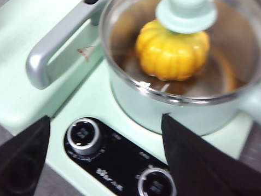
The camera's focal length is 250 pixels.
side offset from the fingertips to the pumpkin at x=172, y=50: 7.3cm to the right
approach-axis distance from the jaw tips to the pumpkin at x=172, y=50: 14.8cm
